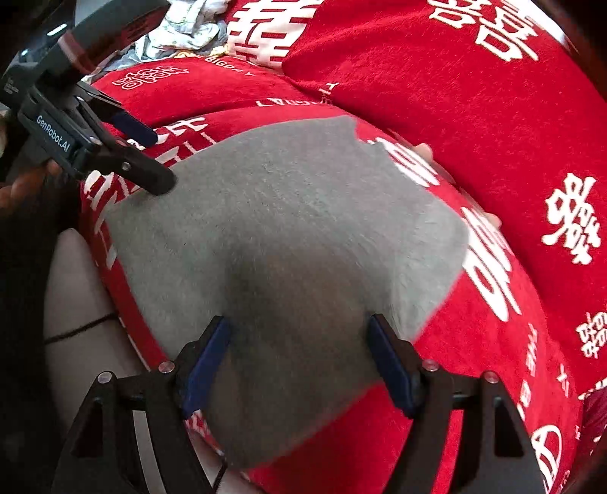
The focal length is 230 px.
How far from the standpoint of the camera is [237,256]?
0.130m

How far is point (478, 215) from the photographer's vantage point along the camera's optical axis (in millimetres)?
367

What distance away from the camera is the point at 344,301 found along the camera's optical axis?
122 mm

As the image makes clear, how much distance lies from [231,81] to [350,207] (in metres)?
0.496

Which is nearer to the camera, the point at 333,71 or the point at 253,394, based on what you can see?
the point at 253,394

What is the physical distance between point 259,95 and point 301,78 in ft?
0.561

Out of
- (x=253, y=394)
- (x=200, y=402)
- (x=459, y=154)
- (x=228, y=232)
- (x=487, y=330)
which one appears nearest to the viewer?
(x=200, y=402)

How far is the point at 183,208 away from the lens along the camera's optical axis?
0.140 m

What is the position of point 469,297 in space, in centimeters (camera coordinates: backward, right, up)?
(-20.6, 18.3, -4.1)

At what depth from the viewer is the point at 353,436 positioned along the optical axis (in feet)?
0.386

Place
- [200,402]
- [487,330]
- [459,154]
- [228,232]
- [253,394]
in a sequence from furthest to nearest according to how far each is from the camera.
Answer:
[459,154]
[487,330]
[228,232]
[253,394]
[200,402]

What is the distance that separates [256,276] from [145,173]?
0.094 m

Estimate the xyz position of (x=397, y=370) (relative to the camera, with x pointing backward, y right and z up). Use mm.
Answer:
(-77, 37, -42)

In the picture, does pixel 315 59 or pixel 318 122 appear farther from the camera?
pixel 315 59

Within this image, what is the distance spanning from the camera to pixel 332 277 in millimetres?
128

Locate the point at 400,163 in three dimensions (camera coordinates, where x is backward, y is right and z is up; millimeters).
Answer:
(-339, 164, 156)

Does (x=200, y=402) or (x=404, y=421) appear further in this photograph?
(x=404, y=421)

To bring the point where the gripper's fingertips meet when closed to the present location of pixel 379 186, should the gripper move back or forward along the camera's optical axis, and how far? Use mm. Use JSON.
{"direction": "forward", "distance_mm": 63}

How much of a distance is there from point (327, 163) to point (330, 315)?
0.426ft

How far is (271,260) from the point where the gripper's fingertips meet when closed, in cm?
4.0

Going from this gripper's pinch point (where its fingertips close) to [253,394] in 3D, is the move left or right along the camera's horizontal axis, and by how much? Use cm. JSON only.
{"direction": "left", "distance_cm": 2.4}

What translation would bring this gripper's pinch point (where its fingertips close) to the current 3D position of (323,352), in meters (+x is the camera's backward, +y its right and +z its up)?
(0.017, 0.011, -0.010)

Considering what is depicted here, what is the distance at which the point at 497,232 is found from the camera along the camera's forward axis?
0.368 meters

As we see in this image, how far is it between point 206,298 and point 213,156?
0.369 feet

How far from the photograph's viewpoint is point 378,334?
0.102 metres

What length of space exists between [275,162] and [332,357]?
0.141 metres

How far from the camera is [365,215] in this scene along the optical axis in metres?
0.158
